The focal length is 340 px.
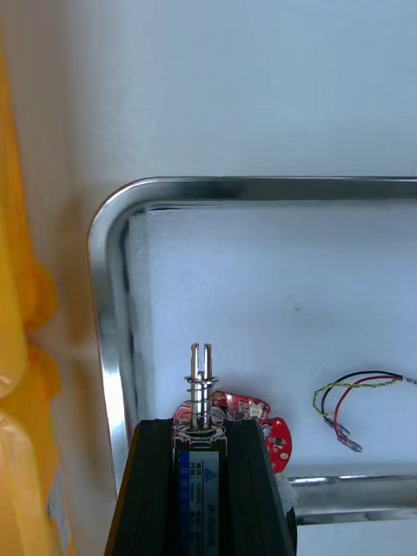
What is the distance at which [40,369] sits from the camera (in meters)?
0.211

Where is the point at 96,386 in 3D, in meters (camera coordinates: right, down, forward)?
(-0.073, 0.082, 0.239)

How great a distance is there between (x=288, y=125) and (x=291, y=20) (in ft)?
0.168

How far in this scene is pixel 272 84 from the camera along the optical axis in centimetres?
18.6

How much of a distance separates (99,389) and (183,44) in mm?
221

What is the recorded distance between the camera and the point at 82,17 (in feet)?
0.559

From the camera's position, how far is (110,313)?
193 mm

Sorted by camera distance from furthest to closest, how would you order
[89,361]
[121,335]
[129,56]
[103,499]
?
[103,499] > [89,361] > [121,335] > [129,56]

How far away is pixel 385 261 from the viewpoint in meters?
0.220

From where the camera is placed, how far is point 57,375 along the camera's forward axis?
0.231 metres

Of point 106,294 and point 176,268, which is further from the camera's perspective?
point 176,268

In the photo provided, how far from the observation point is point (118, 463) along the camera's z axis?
0.754 ft

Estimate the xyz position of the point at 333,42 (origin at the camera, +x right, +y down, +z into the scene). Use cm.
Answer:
(7.1, -12.2, 18.1)

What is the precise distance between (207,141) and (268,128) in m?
0.035

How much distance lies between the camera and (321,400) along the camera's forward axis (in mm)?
252

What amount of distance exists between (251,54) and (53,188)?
13.2 cm

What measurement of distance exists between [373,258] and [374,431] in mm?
145

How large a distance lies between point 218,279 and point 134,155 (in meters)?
0.089

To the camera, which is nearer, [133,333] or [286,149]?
[286,149]

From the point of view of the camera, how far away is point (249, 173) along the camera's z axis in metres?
0.200

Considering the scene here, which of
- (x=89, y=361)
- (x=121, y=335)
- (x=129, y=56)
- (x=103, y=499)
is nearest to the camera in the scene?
(x=129, y=56)

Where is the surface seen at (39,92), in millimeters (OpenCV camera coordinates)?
(-85, -94, 180)

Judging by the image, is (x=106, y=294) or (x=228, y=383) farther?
(x=228, y=383)
